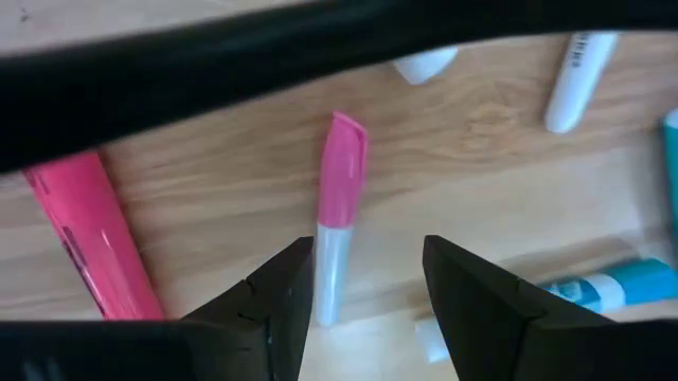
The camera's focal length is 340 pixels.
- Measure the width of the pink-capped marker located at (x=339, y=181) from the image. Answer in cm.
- 1.3 cm.
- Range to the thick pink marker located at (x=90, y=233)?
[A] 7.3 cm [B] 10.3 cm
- B
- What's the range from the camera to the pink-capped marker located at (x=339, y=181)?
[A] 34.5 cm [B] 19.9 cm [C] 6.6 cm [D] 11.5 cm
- D
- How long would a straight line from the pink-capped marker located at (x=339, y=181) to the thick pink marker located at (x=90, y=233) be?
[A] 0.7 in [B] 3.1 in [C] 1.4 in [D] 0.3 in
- B
